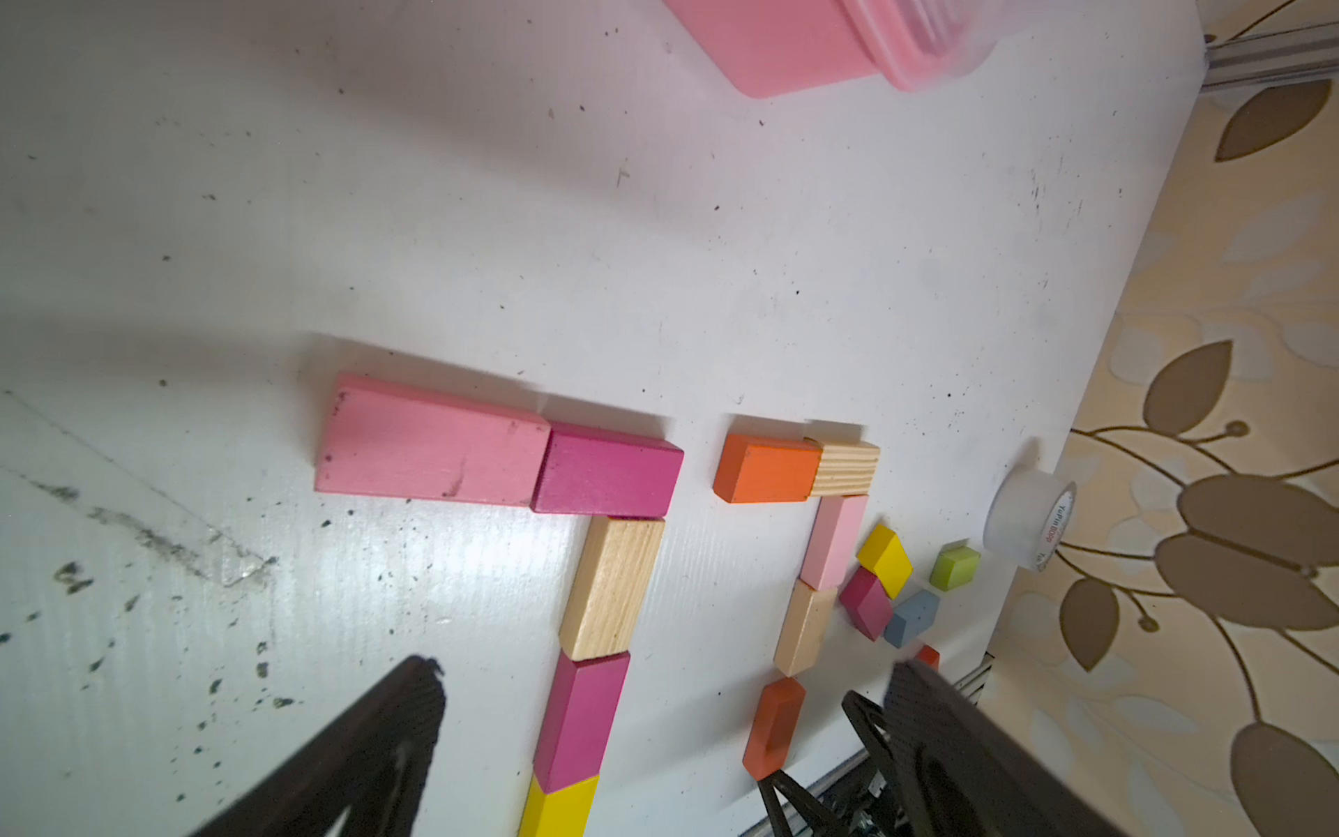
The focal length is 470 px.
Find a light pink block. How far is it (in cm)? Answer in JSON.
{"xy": [839, 518], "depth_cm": 28.5}
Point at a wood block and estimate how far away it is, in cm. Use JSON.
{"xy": [621, 550], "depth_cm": 19.1}
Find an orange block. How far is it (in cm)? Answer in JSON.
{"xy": [769, 469], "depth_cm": 23.1}
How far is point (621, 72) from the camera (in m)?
0.152
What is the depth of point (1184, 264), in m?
0.549
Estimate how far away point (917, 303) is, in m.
0.294
